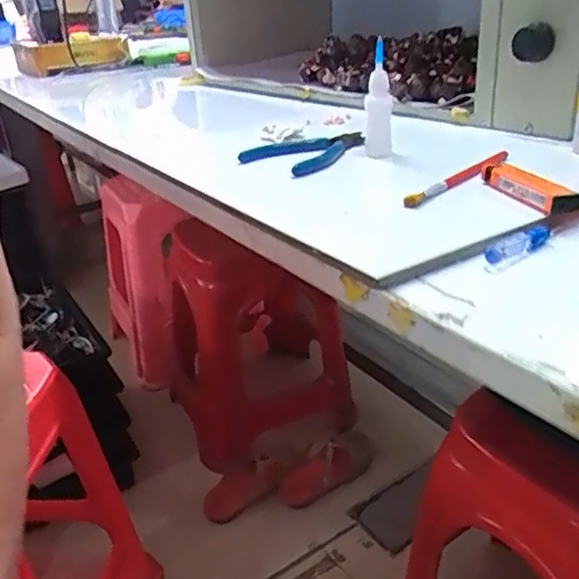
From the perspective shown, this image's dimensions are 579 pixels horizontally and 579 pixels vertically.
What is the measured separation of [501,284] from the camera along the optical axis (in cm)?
39.8

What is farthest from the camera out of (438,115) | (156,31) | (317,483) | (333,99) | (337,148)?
(156,31)

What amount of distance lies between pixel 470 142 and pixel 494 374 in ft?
1.344

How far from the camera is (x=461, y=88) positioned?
64.2 cm

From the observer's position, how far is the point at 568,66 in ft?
1.732

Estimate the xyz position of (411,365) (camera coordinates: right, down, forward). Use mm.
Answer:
(277, 171, 1357)

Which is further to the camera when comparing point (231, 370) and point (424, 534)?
point (231, 370)

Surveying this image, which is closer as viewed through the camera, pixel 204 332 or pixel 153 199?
pixel 204 332

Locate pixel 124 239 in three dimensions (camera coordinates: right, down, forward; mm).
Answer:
(-404, -122, 1469)

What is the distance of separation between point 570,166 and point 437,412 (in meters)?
0.817

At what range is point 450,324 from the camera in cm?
27.5

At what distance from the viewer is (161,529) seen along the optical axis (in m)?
1.154

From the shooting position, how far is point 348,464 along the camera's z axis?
1243 millimetres

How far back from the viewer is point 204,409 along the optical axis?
1.272 meters

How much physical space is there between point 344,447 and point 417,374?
222mm

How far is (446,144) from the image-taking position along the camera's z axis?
2.108 feet

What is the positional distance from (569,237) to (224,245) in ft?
3.622

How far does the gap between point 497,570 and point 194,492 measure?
589 millimetres

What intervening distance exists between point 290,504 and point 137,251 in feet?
2.232

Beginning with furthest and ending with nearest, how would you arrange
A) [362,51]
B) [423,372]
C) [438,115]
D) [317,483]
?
[423,372]
[317,483]
[362,51]
[438,115]

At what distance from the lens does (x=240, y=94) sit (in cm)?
91.6

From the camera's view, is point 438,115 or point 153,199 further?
point 153,199

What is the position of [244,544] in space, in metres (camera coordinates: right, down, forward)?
(-0.084, 0.476, 1.120)
